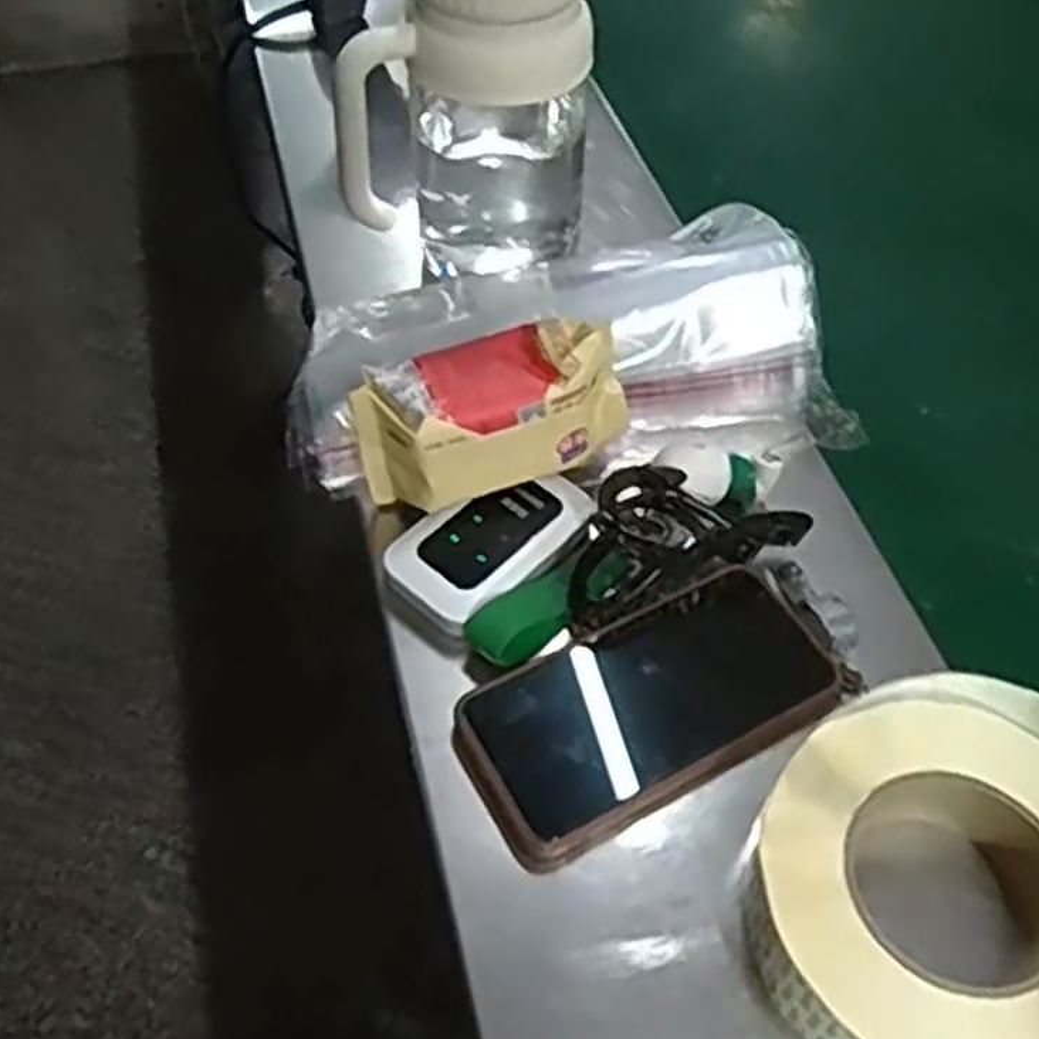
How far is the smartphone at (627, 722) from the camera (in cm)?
47.5
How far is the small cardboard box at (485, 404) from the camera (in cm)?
53.8
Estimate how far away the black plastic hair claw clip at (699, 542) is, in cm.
51.8
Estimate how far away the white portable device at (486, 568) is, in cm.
53.0
